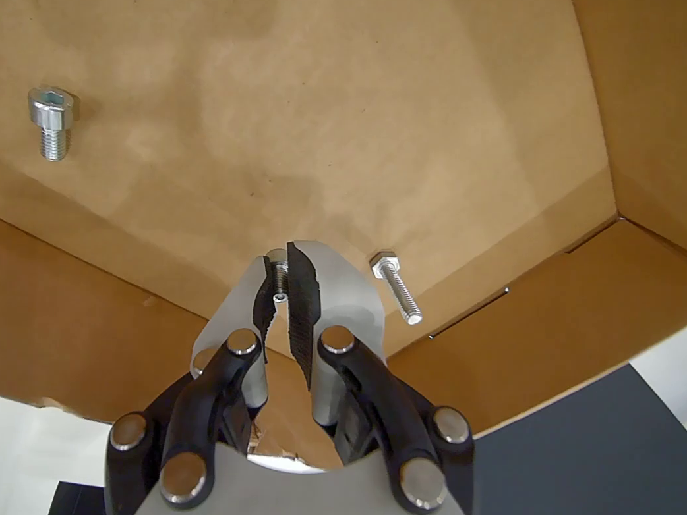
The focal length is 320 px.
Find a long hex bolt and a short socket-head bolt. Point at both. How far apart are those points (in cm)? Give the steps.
Long hex bolt: at (395, 290), depth ≈ 14.8 cm
Short socket-head bolt: at (53, 119), depth ≈ 9.3 cm
Offset in the image plane ≈ 13.0 cm
Depth offset = 14.8 - 9.3 = 5.5 cm
Total distance = √(offset in the image plane² + depth offset²) = √(13.0² + 5.5²) = 14.1 cm
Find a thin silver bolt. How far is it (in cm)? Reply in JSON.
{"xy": [278, 280], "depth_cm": 12.0}
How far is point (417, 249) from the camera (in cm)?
16.2
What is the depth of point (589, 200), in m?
0.159
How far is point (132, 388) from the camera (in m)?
0.118
